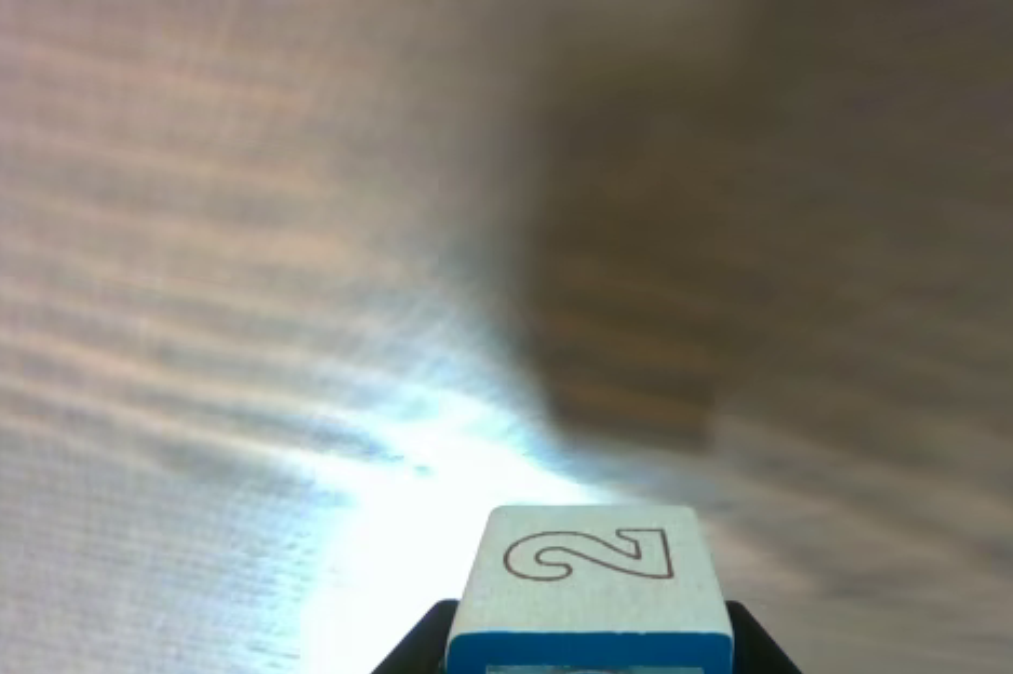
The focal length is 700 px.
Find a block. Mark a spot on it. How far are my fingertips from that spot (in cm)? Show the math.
Where the fingertips would meet: at (575, 638), depth ≈ 9.5 cm
Block: at (588, 640), depth ≈ 7.3 cm
Ahead = object depth − fingertip depth = 7.3 − 9.5 = -2.2 cm
Right of the fingertips ≈ 0.2 cm
Down from the fingertips ≈ -0.8 cm
Straight-line distance = √(ahead² + right² + down²) = √((-2.2)² + 0.2² + (-0.8)²) = 2.3 cm
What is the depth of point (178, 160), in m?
0.132
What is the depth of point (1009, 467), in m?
0.141
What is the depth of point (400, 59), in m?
0.127
